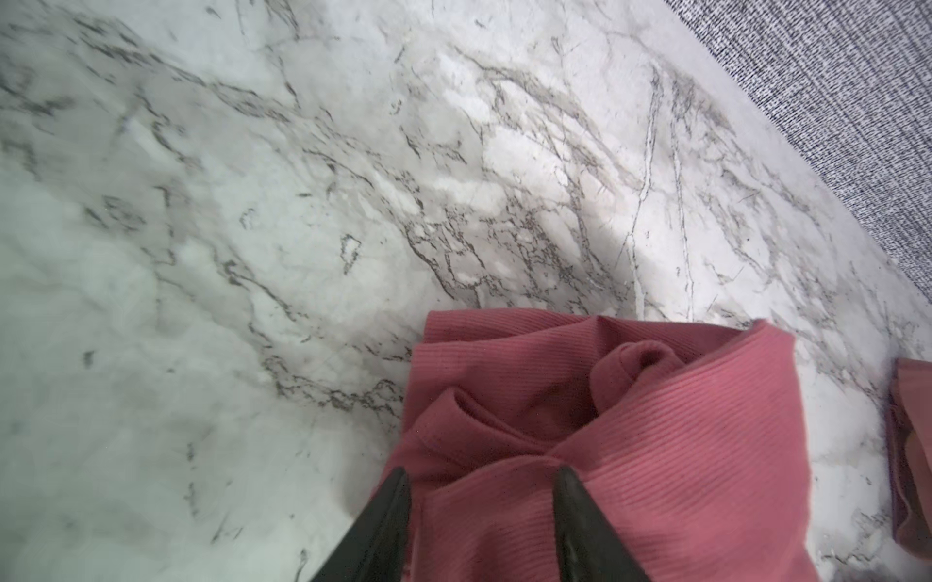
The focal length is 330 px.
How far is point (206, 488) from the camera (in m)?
0.106
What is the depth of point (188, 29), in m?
0.130
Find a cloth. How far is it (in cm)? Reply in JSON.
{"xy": [665, 407], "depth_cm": 9.6}
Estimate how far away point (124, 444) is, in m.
0.101
